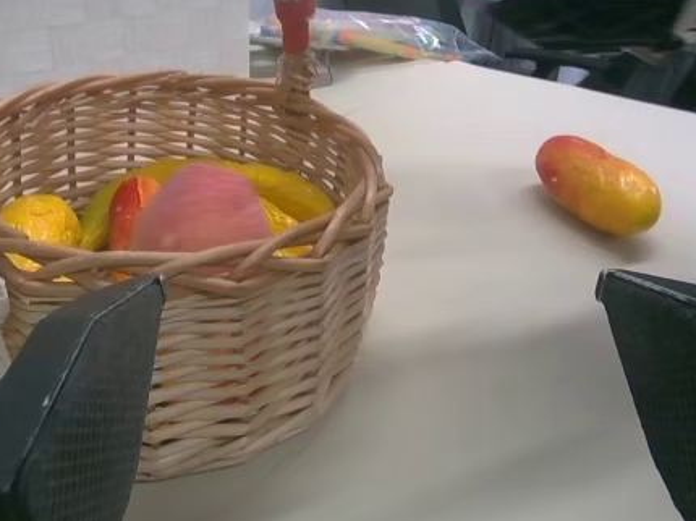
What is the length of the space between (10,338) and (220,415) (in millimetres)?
75

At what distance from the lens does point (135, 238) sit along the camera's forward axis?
27.4 cm

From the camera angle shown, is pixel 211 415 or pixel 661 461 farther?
pixel 211 415

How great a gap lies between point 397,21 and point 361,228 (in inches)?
25.75

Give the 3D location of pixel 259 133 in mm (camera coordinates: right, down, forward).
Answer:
(-51, -73, 366)

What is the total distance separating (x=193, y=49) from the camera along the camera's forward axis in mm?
539

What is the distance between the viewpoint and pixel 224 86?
35.7 cm

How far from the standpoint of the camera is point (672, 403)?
8.6cm

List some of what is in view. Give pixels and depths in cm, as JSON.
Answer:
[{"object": "yellow mango", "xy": [598, 183], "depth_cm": 43.3}]

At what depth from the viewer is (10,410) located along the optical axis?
2.38 inches

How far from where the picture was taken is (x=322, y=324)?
0.771 feet

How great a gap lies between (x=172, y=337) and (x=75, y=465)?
143 mm

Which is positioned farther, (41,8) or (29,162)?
(41,8)

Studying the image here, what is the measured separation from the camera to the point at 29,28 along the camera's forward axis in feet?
1.460

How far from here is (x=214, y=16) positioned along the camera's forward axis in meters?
0.539

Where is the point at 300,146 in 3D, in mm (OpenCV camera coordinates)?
(-27, -64, 358)

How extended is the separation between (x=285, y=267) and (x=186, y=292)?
0.105ft
